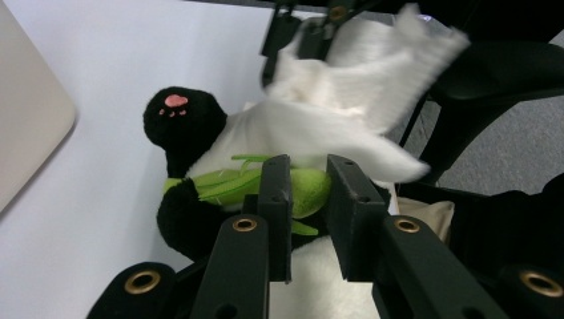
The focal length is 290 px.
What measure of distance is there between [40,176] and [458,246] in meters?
0.459

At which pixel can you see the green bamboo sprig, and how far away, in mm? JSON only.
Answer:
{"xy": [302, 190], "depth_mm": 101}

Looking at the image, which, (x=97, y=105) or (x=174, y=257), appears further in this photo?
(x=97, y=105)

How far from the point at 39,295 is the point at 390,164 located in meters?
0.254

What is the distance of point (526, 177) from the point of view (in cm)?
117.5

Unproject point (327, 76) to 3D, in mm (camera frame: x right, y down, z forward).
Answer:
(22, -41, 141)

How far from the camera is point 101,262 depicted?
220mm

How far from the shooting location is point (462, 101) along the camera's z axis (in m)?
0.320

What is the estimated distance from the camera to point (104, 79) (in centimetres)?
30.7

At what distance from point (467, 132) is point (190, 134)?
429 mm

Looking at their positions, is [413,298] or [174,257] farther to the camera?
[174,257]

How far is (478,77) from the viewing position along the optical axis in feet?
1.092

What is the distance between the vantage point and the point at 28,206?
23.4 cm

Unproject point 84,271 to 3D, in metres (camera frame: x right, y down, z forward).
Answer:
(-0.149, 0.085, 0.216)

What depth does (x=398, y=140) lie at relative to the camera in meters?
1.221

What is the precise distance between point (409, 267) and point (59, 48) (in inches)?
16.04

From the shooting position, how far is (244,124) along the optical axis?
16.1cm

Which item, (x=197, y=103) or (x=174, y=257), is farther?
(x=174, y=257)
